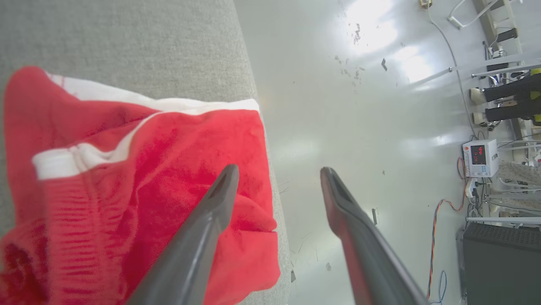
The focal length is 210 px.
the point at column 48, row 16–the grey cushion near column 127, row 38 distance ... 1.7 inches.
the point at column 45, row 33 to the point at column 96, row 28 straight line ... 1.1 inches.
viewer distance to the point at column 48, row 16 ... 4.7 inches.
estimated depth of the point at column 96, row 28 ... 5.2 inches.
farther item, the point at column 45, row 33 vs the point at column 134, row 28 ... The point at column 134, row 28.
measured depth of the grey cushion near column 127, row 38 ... 5.6 inches.
